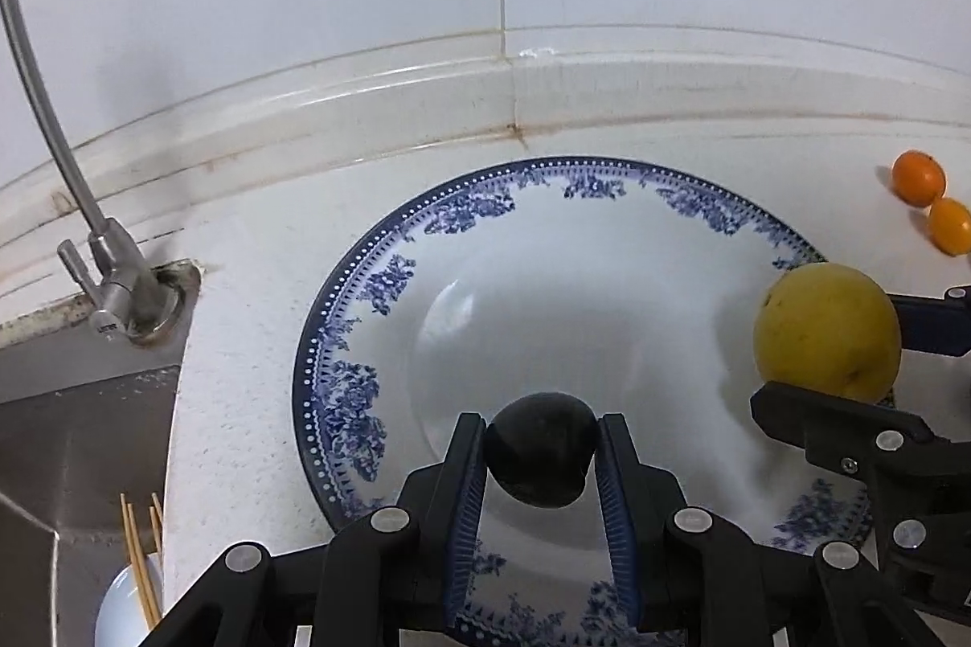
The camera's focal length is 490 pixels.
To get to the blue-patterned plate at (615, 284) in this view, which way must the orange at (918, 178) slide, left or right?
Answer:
left
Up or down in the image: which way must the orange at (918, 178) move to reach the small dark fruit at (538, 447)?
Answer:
down
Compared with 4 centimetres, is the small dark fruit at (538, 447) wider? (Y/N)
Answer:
N
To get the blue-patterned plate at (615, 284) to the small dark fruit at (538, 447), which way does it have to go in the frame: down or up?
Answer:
down
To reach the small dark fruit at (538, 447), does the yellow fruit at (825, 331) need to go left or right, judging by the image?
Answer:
left
